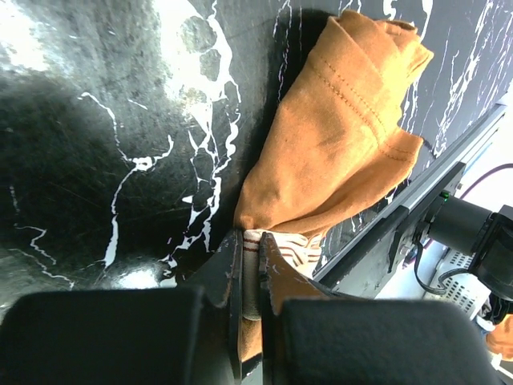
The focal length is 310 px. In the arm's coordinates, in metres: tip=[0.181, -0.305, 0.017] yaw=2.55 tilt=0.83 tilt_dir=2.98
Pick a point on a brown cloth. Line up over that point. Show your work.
Brown cloth: pixel (337, 151)
Going straight down, the gripper lands at: (241, 228)
Gap right in the image ≈ 0.032 m
Gap up in the image ≈ 0.040 m
Image right, in the arm's axes = (cos(yaw), sin(yaw)) = (cos(2.55), sin(2.55)) = (-0.830, 0.558)
Image up, in the arm's axes = (-sin(yaw), cos(yaw)) = (-0.558, -0.830)
Move = gap right · image right + gap up · image up = 0.032 · (-0.830, 0.558) + 0.040 · (-0.558, -0.830) = (-0.049, -0.015) m
Goal = tip + move = (0.181, -0.305) + (-0.049, -0.015) = (0.132, -0.320) m
Distance to move = √((-0.049)² + (-0.015)²) = 0.051 m
Lined up to begin with (within 0.02 m)? 0.051 ≥ 0.02, so no
